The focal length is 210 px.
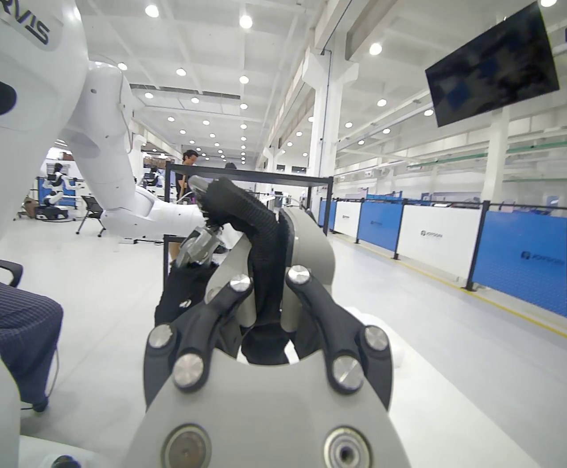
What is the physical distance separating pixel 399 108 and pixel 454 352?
472.2 centimetres

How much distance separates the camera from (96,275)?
219.4 cm

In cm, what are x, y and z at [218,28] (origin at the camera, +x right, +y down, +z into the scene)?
(-94.3, -372.6, 375.1)

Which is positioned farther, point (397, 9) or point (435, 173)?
point (435, 173)

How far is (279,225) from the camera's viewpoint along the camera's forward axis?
0.109m

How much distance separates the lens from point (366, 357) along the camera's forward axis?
0.210ft

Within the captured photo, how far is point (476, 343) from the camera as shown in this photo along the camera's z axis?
1527 millimetres

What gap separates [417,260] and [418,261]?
244mm

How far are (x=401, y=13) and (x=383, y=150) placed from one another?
3.530 metres

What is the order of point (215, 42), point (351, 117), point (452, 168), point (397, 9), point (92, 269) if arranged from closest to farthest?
point (92, 269), point (397, 9), point (215, 42), point (452, 168), point (351, 117)

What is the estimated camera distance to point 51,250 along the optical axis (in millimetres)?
2691

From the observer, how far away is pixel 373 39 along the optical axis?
3.176 m

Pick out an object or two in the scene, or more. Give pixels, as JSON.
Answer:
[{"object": "cylinder", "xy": [199, 247]}]

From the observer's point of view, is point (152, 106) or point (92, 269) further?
point (152, 106)

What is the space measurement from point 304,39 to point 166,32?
261.7cm

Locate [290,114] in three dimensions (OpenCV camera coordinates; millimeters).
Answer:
(561, -3208, 5894)

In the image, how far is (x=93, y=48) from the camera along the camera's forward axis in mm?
4066

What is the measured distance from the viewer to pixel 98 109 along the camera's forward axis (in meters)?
0.299
